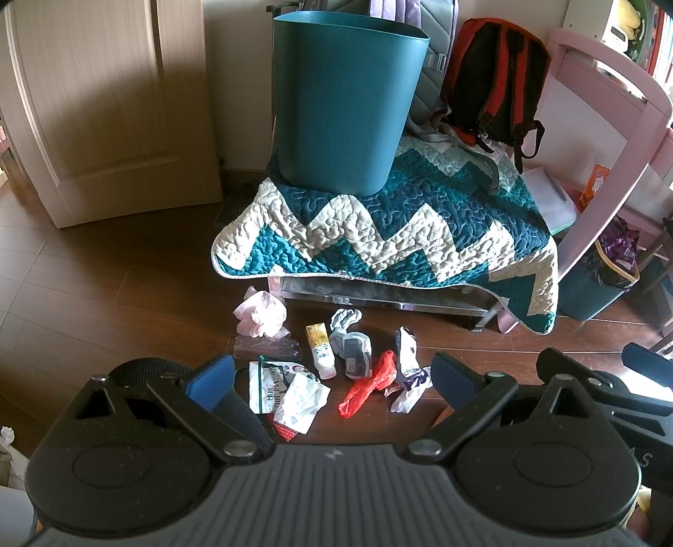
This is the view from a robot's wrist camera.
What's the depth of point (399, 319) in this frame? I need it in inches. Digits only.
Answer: 33.3
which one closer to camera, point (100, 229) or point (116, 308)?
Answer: point (116, 308)
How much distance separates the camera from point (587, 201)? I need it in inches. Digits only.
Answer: 32.2
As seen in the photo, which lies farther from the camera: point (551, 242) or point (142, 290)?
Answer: point (142, 290)
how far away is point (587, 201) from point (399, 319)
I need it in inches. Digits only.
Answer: 32.5
